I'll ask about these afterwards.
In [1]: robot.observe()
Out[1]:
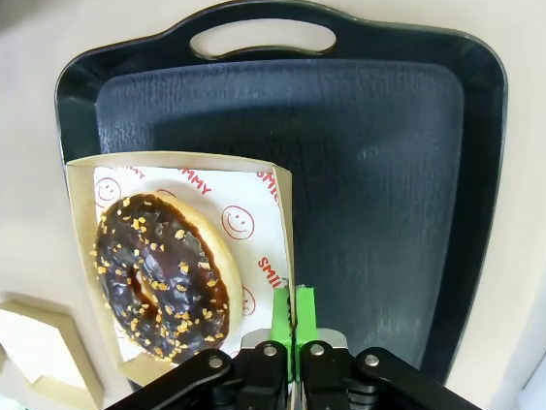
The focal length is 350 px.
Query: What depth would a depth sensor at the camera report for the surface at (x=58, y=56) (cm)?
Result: It's 21.7 cm away.
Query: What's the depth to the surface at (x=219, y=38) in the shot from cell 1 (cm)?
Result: 19.5 cm, roughly.
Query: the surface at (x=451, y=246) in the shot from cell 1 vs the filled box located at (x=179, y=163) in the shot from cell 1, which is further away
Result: The surface at (x=451, y=246) in the shot from cell 1 sits farther back.
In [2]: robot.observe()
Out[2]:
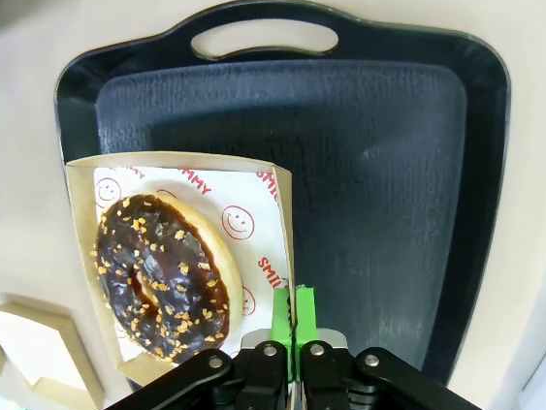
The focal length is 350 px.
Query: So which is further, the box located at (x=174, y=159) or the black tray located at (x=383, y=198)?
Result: The black tray is the farther one.
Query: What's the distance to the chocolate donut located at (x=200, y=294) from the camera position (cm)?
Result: It's 15.5 cm away.
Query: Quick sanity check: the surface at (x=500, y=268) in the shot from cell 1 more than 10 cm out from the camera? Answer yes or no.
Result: yes
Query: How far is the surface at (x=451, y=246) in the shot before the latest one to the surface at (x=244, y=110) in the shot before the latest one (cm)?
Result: Roughly 16.6 cm.
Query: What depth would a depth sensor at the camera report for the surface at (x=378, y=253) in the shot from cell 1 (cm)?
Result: I'd say 23.2 cm.
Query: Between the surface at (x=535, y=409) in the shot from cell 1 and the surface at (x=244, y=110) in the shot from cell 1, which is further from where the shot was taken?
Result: The surface at (x=535, y=409) in the shot from cell 1, it's more distant.
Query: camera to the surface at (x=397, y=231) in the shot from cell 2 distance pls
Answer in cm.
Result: Close to 22.3 cm.
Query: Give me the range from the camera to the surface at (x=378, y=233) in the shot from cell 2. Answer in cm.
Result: Looks like 22.5 cm.
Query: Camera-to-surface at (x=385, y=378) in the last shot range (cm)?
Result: Somewhere near 8.6 cm.
